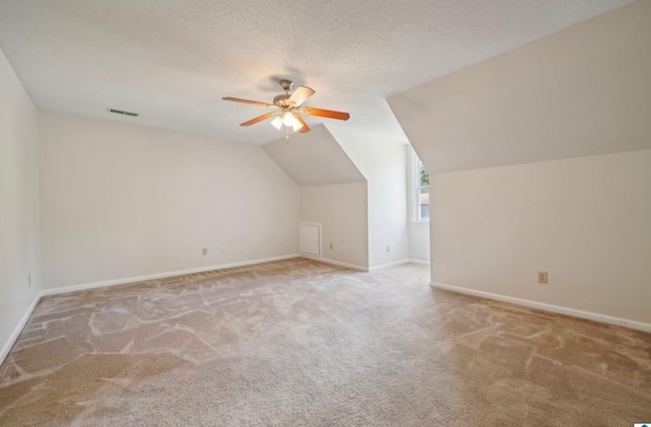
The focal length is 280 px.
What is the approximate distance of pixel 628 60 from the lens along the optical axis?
6.26 feet

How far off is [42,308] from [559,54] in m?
5.70

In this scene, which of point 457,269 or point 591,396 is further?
point 457,269

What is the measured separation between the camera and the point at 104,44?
224 centimetres

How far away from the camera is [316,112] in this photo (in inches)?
106

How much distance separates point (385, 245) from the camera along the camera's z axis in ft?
16.9

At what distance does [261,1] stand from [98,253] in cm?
423

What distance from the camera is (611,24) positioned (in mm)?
1765

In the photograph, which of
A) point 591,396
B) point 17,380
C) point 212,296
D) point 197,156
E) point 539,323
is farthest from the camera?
point 197,156

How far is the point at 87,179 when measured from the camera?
13.4ft

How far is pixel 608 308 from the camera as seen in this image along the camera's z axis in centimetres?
257

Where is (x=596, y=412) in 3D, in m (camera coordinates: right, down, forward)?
(1.50, 1.10, 1.49)

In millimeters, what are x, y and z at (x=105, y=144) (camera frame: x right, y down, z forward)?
(-3184, -1012, 4210)

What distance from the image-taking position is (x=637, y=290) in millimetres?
2427

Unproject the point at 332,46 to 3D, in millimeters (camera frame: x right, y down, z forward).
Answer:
(59, -1309, 2174)

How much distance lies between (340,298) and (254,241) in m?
2.78

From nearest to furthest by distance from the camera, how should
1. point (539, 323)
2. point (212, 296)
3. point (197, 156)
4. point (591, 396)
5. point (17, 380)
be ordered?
point (591, 396), point (17, 380), point (539, 323), point (212, 296), point (197, 156)

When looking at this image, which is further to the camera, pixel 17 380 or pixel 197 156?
pixel 197 156

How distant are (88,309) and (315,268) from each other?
313 centimetres

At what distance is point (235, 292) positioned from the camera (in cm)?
385

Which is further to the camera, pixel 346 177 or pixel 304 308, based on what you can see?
pixel 346 177

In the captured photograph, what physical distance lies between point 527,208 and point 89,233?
573 centimetres

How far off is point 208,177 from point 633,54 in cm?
538
